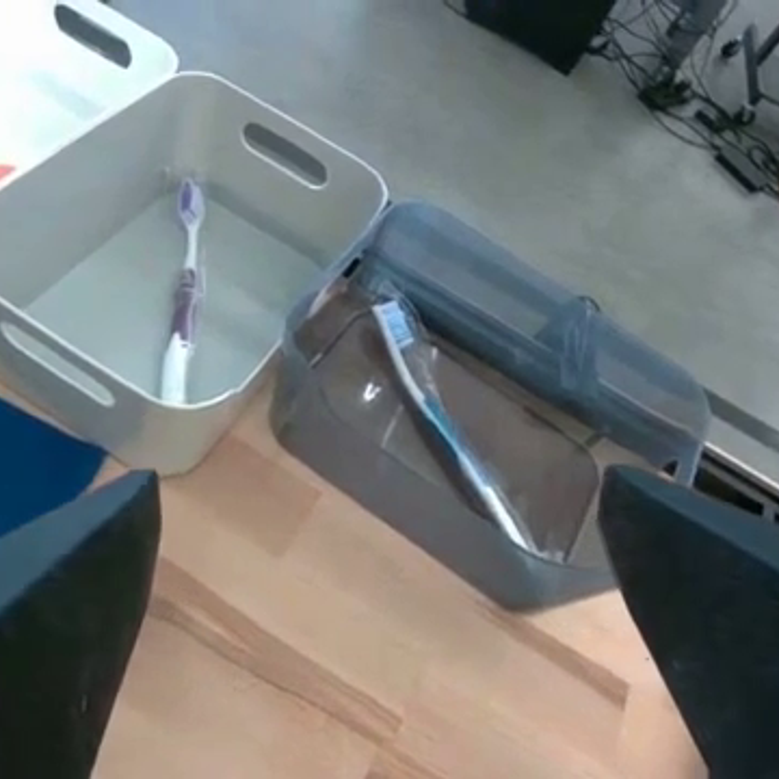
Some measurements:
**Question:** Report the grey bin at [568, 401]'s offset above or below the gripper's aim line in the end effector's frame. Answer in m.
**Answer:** The TCP, moving up or down in the gripper's frame to center on the grey bin at [568, 401], needs to go 0.102 m down.

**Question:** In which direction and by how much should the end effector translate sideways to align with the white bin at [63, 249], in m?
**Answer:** The TCP must translate sideways to align with the white bin at [63, 249], by 0.154 m to the left.

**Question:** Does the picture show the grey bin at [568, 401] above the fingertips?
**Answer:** Yes.

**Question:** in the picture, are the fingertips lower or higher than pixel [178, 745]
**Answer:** The fingertips are higher in the picture.

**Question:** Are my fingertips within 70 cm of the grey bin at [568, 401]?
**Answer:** Yes

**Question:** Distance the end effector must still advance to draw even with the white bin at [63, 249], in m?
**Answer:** Ignoring sideways offset, the white bin at [63, 249] is ahead of the fingertips along the gripper's axis by 0.279 m.

